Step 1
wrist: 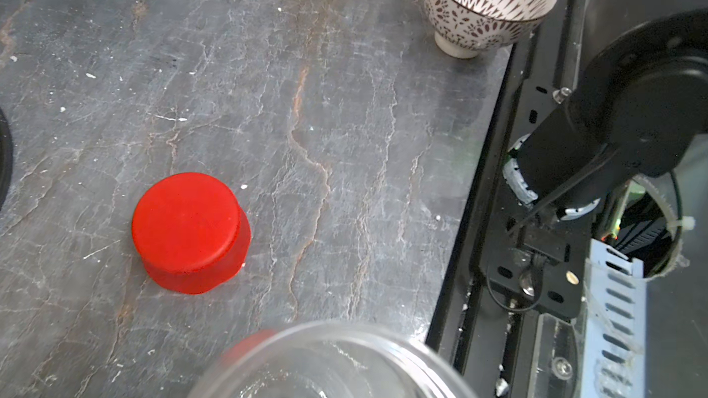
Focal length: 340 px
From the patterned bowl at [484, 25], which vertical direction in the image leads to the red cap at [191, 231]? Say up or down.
down

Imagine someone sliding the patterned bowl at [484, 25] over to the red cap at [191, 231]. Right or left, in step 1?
left

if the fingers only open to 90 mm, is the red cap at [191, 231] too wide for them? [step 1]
no

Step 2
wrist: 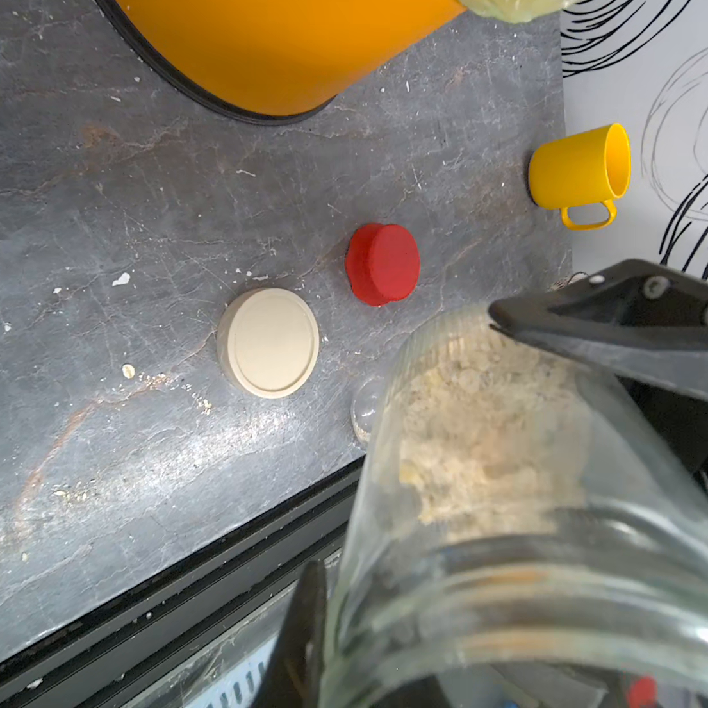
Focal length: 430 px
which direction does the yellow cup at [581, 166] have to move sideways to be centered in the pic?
left

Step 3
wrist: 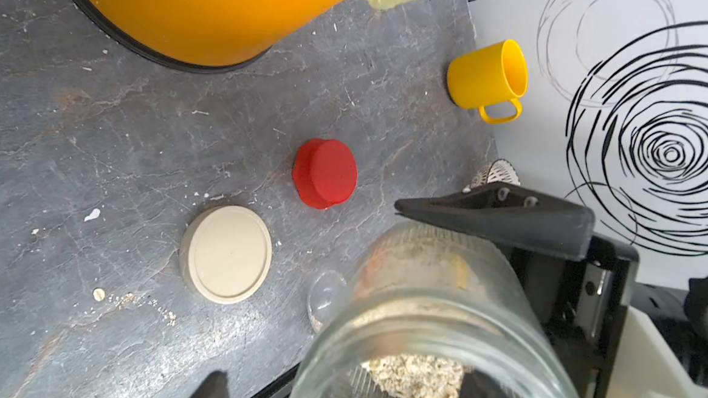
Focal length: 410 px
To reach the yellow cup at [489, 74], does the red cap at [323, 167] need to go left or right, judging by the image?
right

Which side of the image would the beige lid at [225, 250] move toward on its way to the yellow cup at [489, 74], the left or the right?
right

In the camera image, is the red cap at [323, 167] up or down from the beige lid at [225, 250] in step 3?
up

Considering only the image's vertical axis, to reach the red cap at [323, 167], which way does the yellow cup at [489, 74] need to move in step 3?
down

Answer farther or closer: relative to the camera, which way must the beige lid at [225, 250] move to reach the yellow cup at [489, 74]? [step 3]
farther

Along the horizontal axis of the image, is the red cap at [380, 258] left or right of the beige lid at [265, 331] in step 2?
right

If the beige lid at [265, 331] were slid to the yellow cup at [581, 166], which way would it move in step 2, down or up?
up

